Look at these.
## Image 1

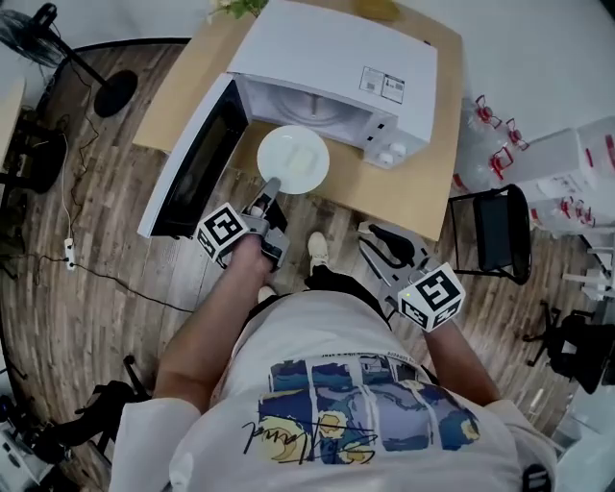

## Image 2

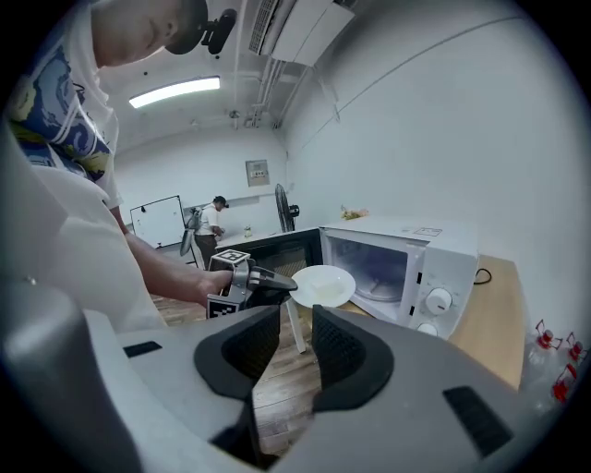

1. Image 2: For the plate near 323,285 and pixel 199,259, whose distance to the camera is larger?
pixel 199,259
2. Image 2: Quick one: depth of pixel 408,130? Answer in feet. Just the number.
2.3
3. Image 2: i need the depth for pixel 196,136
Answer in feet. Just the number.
6.4
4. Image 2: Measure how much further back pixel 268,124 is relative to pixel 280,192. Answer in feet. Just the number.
2.8
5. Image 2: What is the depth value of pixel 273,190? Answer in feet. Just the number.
8.8
